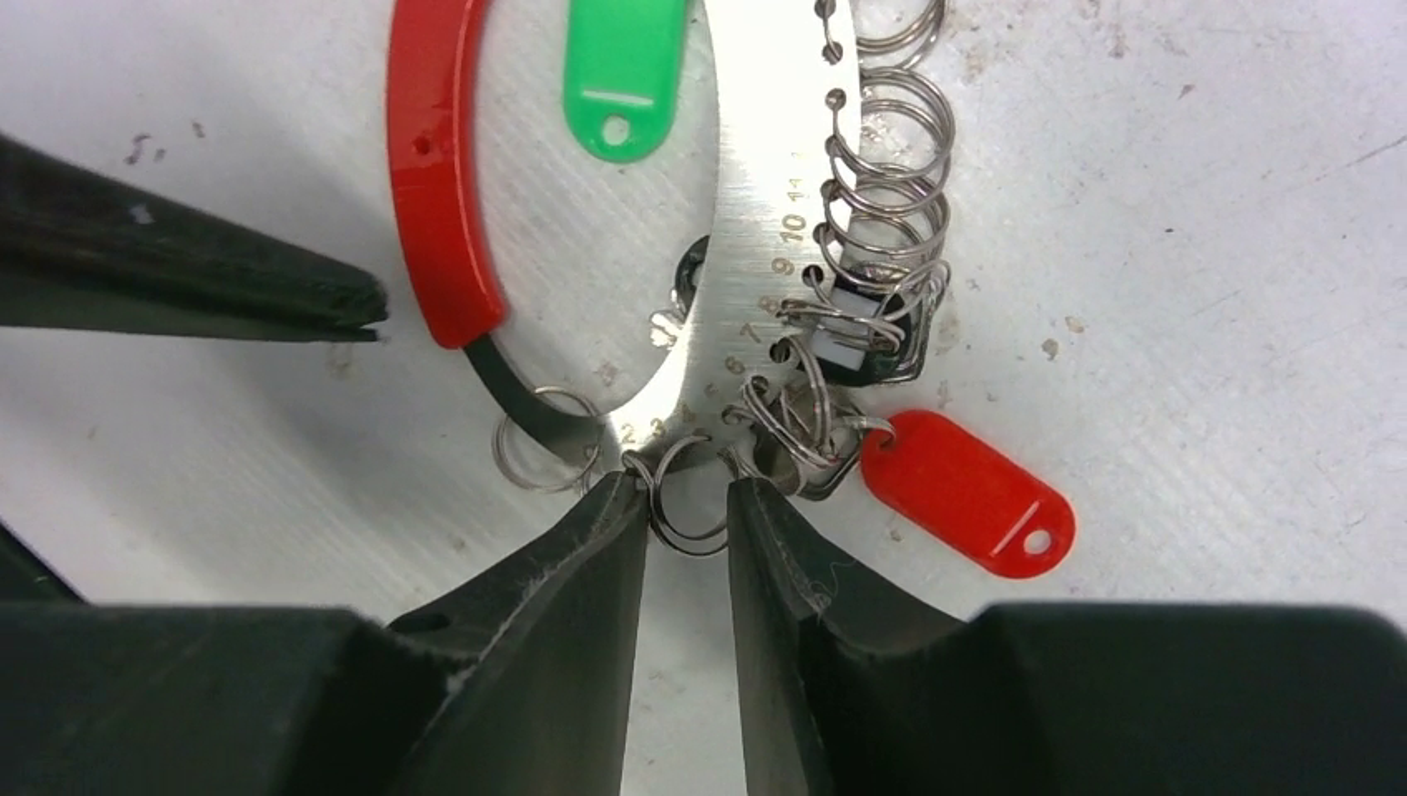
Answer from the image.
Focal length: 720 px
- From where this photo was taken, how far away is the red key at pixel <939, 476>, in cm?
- 14.9 cm.
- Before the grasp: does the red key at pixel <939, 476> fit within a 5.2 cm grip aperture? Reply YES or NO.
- YES.
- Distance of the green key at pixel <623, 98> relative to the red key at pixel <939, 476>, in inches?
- 3.9 in.
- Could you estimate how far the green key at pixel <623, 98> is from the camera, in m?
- 0.140 m.
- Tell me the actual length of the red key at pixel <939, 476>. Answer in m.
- 0.048 m.
